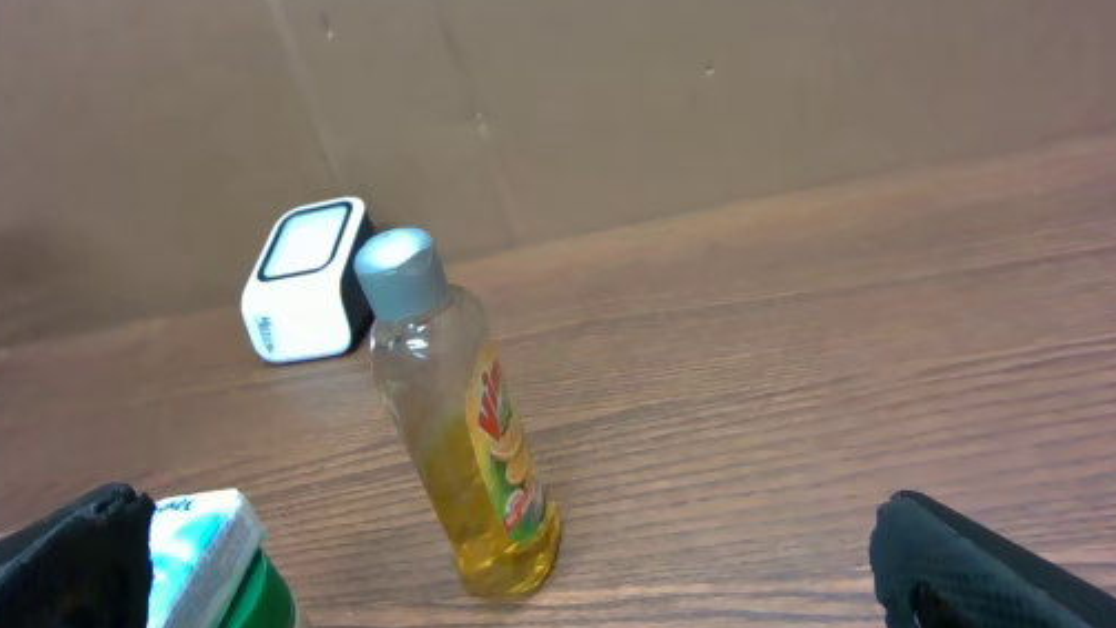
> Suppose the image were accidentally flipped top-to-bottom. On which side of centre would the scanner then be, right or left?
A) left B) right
A) left
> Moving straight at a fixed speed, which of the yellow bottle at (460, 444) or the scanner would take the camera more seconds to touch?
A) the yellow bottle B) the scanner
B) the scanner
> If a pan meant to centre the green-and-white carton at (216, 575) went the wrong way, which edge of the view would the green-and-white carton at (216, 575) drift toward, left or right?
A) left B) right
A) left
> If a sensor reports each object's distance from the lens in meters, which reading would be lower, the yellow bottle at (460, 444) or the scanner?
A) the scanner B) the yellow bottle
B) the yellow bottle
